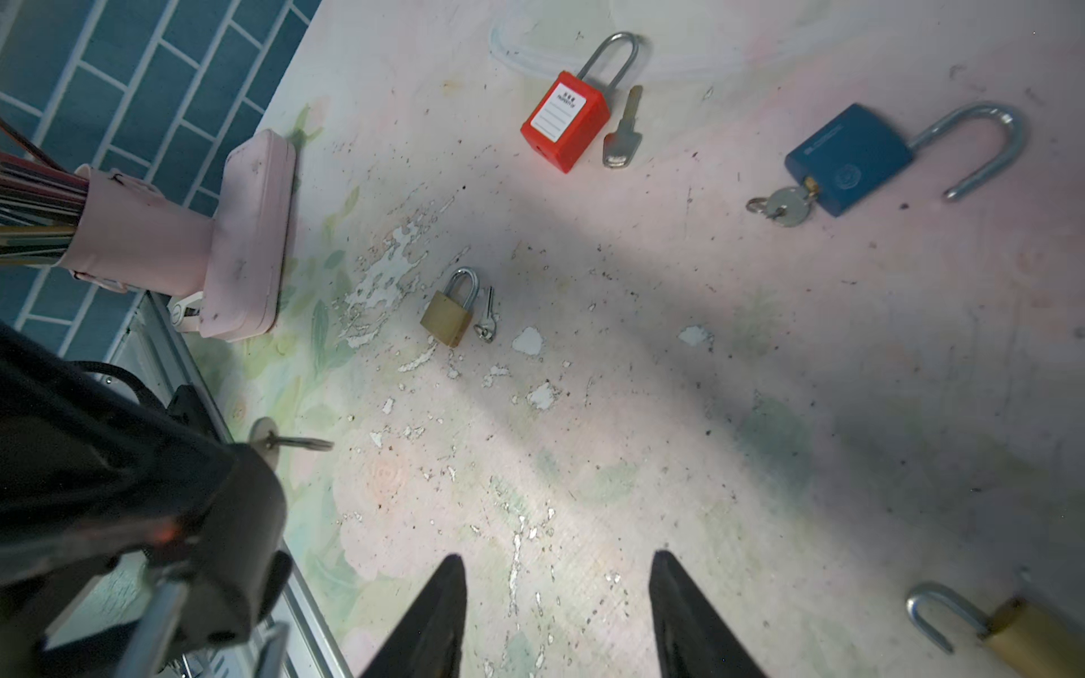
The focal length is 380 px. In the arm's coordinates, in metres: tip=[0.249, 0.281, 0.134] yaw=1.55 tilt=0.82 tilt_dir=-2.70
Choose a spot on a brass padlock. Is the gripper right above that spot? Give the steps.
Brass padlock: at (446, 318)
Where the gripper would land: (648, 512)
Offset right in the picture ≈ -0.130 m
Offset up in the picture ≈ 0.115 m
Picture right, in the arm's axes = (cos(yaw), sin(yaw)) = (cos(1.55), sin(1.55)) = (0.021, 1.000)
Picture up, in the arm's axes = (-sin(yaw), cos(yaw)) = (-1.000, 0.021)
Move = offset right × picture right + offset up × picture up = -0.130 × (0.021, 1.000) + 0.115 × (-1.000, 0.021) = (-0.118, -0.128) m
Target = tip + move = (0.249, 0.281) + (-0.118, -0.128) = (0.131, 0.153) m
Distance to move = √((-0.118)² + (-0.128)²) = 0.174 m
Lined up (within 0.02 m)? 0.174 ≥ 0.02, so no
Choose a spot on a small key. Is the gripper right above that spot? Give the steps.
Small key: at (623, 139)
Where the gripper would land: (648, 512)
Offset right in the picture ≈ 0.001 m
Offset up in the picture ≈ 0.209 m
Picture right, in the arm's axes = (cos(yaw), sin(yaw)) = (cos(1.55), sin(1.55)) = (0.021, 1.000)
Picture up, in the arm's axes = (-sin(yaw), cos(yaw)) = (-1.000, 0.021)
Move = offset right × picture right + offset up × picture up = 0.001 × (0.021, 1.000) + 0.209 × (-1.000, 0.021) = (-0.209, 0.005) m
Target = tip + move = (0.249, 0.281) + (-0.209, 0.005) = (0.040, 0.286) m
Distance to move = √((-0.209)² + 0.005²) = 0.209 m
Lined up (within 0.02 m)? 0.209 ≥ 0.02, so no
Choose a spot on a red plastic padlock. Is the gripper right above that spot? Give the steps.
Red plastic padlock: at (570, 114)
Where the gripper would land: (648, 512)
Offset right in the picture ≈ -0.028 m
Offset up in the picture ≈ 0.222 m
Picture right, in the arm's axes = (cos(yaw), sin(yaw)) = (cos(1.55), sin(1.55)) = (0.021, 1.000)
Picture up, in the arm's axes = (-sin(yaw), cos(yaw)) = (-1.000, 0.021)
Move = offset right × picture right + offset up × picture up = -0.028 × (0.021, 1.000) + 0.222 × (-1.000, 0.021) = (-0.223, -0.023) m
Target = tip + move = (0.249, 0.281) + (-0.223, -0.023) = (0.026, 0.258) m
Distance to move = √((-0.223)² + (-0.023)²) = 0.224 m
Lined up (within 0.02 m)? 0.224 ≥ 0.02, so no
